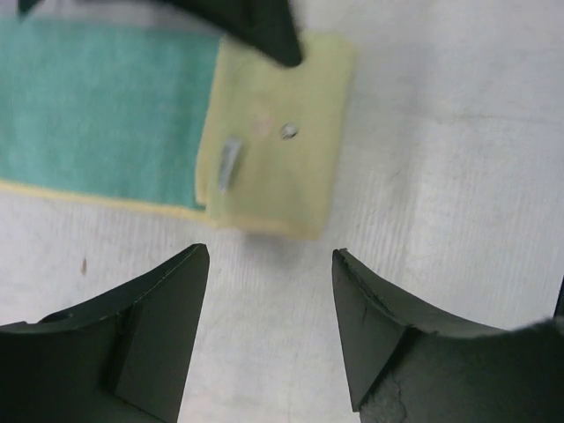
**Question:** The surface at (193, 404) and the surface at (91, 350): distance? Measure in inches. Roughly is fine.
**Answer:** Roughly 10in

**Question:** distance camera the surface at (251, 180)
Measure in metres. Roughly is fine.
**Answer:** Roughly 0.22m

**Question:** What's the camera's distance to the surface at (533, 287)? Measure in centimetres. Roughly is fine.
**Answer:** Roughly 24cm

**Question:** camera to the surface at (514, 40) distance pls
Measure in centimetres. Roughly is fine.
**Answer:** Roughly 22cm

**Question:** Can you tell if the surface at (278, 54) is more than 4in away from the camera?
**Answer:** Yep

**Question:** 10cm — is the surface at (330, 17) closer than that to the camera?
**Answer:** Nope

